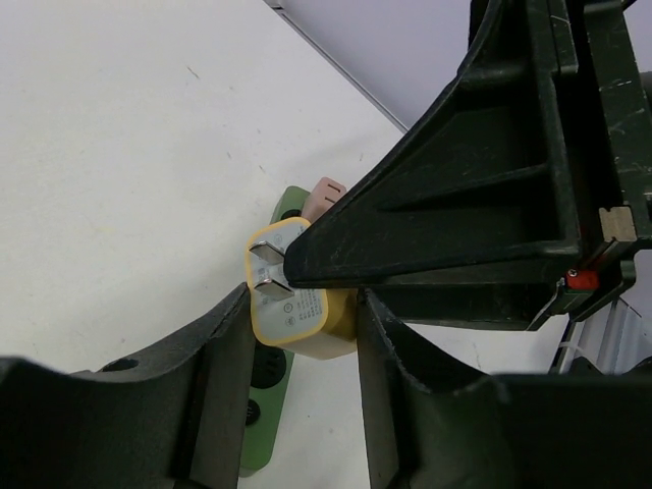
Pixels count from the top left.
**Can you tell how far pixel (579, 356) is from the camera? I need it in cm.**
Approx. 47.0cm

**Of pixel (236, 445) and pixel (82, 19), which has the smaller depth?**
Pixel (236, 445)

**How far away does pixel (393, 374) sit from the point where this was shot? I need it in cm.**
Approx. 7.2cm

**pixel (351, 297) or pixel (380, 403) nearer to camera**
Pixel (380, 403)

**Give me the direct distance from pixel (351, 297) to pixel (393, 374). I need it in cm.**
Approx. 6.5cm

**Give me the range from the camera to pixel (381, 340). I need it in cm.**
Approx. 9.2cm

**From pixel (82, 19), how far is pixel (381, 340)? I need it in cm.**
Approx. 52.8cm

